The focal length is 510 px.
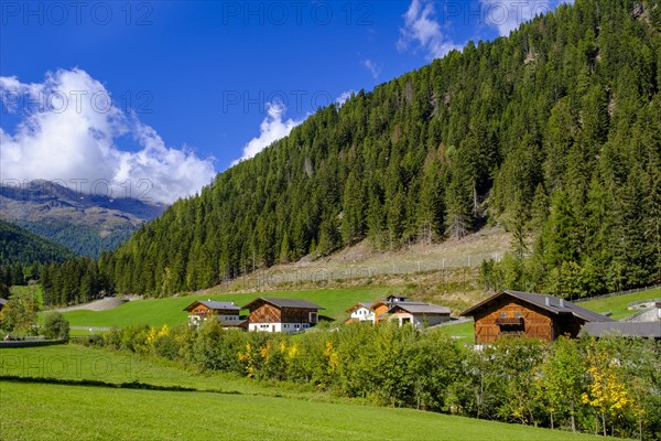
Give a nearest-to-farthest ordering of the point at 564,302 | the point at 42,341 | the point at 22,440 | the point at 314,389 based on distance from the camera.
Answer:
1. the point at 22,440
2. the point at 314,389
3. the point at 564,302
4. the point at 42,341

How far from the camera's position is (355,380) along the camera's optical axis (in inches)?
1693

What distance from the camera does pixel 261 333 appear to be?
57.5m

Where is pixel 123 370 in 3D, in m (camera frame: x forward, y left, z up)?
(55.72, 22.67, -16.50)

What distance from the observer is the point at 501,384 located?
116 ft

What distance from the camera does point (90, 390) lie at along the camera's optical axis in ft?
108

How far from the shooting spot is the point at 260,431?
2208cm

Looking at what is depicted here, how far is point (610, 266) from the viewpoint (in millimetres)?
76000

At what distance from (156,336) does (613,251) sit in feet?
228

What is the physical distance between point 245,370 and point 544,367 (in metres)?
33.1

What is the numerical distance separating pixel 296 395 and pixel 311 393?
2334 mm

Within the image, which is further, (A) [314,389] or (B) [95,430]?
(A) [314,389]

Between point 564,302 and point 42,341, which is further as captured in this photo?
point 42,341

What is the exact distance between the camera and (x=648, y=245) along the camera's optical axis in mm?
77125

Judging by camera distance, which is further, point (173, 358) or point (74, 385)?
point (173, 358)

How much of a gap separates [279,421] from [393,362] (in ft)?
55.6

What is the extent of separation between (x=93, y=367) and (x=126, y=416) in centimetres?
3815

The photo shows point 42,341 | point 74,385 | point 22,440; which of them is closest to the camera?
point 22,440

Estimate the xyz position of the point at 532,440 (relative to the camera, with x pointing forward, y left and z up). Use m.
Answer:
(25.05, -9.97, -10.84)

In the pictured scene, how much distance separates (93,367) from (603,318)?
183 feet

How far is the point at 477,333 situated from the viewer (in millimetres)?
57062

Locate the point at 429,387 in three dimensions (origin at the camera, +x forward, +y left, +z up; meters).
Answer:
(38.62, -7.50, -12.70)

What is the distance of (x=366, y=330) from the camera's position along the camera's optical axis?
45.8 metres
